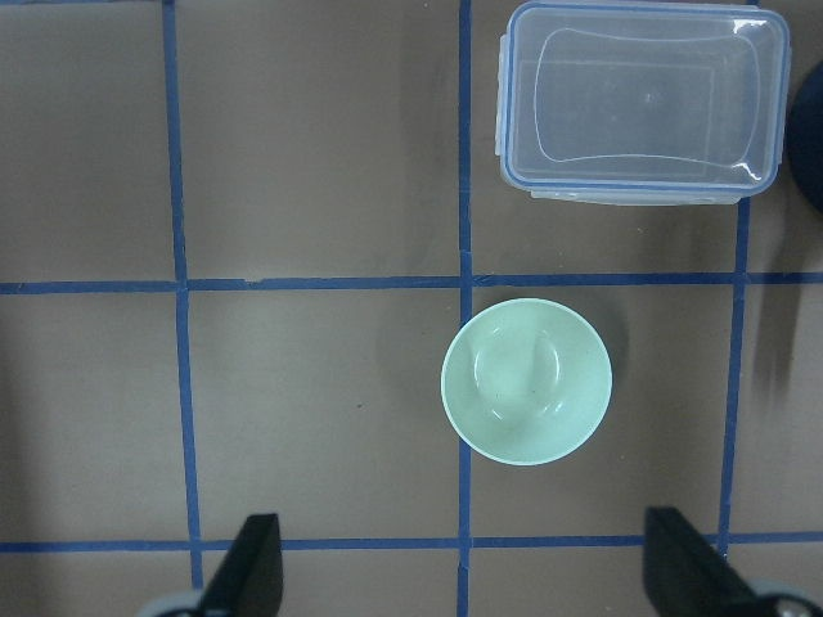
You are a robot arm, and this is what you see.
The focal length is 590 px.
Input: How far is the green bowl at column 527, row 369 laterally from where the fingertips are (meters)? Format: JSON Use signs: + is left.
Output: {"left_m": -0.086}
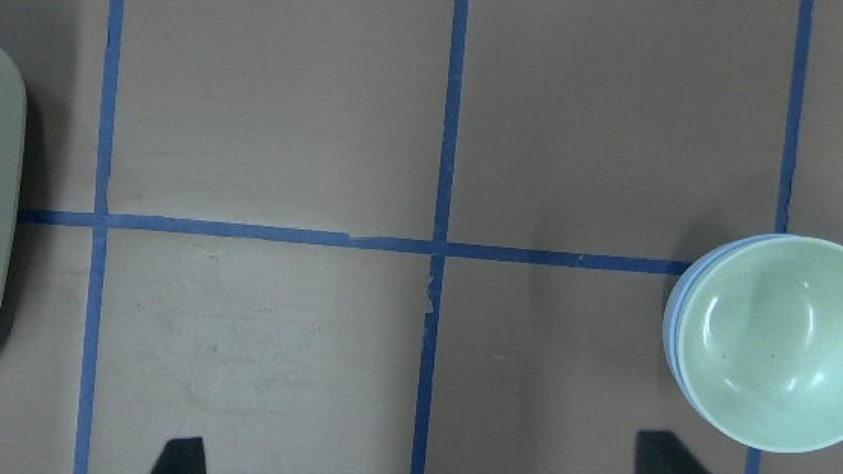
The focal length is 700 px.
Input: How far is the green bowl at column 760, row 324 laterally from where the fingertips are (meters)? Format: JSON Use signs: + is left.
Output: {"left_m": -0.266}
